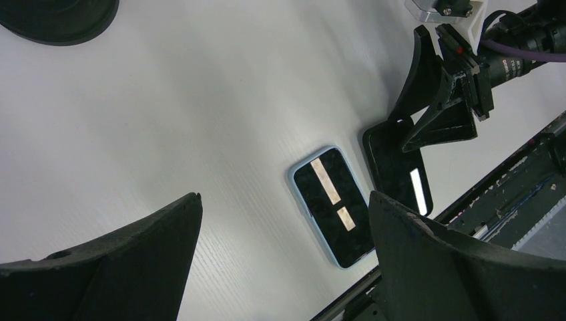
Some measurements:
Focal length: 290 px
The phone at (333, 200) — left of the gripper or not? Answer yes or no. No.
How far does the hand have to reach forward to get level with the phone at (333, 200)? 4.2 in.
